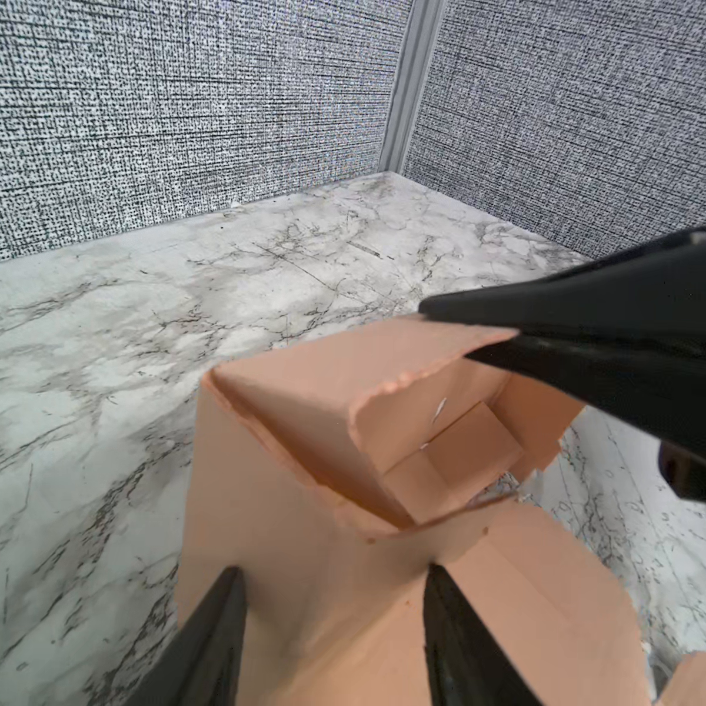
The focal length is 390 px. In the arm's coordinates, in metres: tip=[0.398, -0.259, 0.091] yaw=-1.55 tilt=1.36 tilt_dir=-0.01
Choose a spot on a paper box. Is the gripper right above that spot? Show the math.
Paper box: at (300, 489)
Going straight down, the gripper lands at: (328, 590)
Error right in the image ≈ -0.011 m
Error up in the image ≈ -0.001 m
Image right, in the arm's axes = (cos(yaw), sin(yaw)) = (cos(-1.55), sin(-1.55)) = (0.021, -1.000)
Image up, in the arm's axes = (-sin(yaw), cos(yaw)) = (1.000, 0.021)
Move = error right × image right + error up × image up = -0.011 × (0.021, -1.000) + (-0.001) × (1.000, 0.021) = (-0.001, 0.011) m
Target = tip + move = (0.398, -0.259) + (-0.001, 0.011) = (0.397, -0.248) m
Distance to move = √((-0.001)² + 0.011²) = 0.011 m
Lined up (within 0.02 m)? 0.011 < 0.02, so yes
